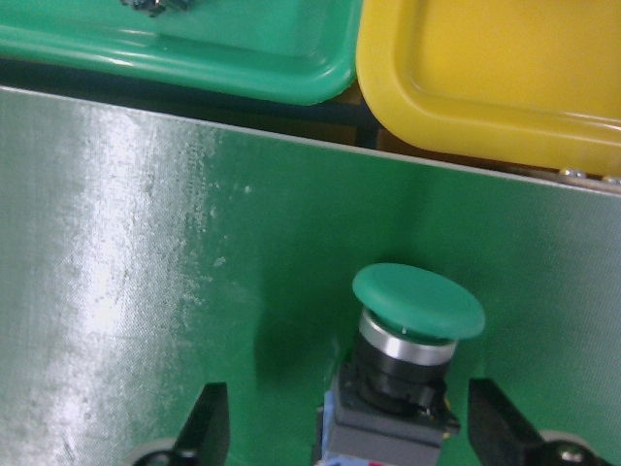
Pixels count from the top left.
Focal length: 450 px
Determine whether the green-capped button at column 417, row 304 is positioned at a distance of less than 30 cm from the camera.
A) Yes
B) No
A
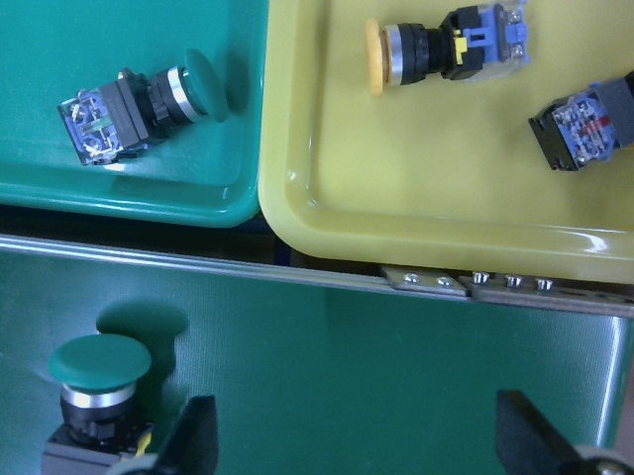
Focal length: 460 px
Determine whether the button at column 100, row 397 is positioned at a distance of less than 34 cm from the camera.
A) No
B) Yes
B
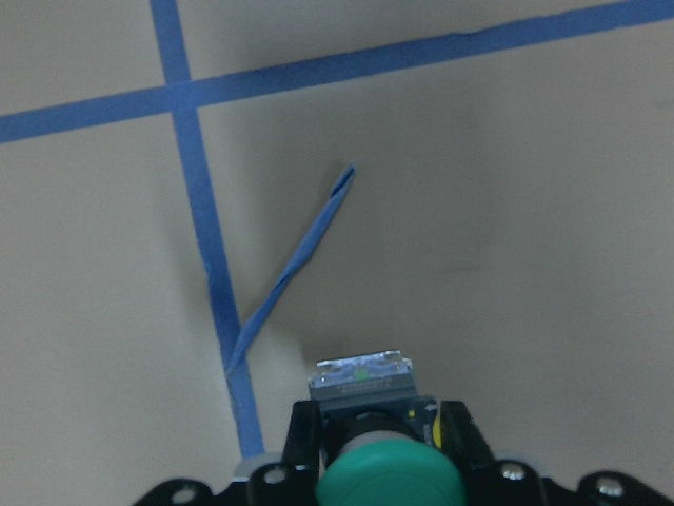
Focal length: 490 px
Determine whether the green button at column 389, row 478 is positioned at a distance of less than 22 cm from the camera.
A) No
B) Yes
B
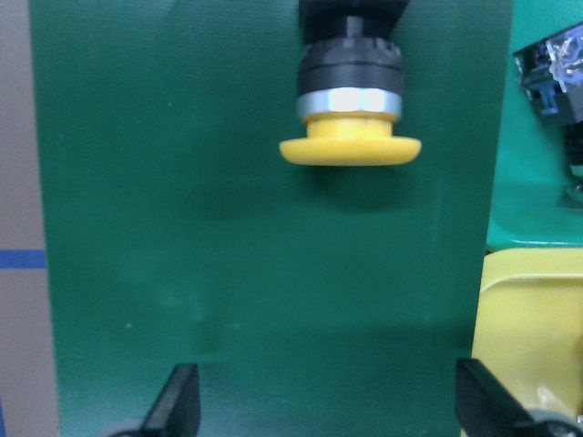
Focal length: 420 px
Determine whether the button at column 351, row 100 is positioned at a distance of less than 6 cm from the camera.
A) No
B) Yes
A
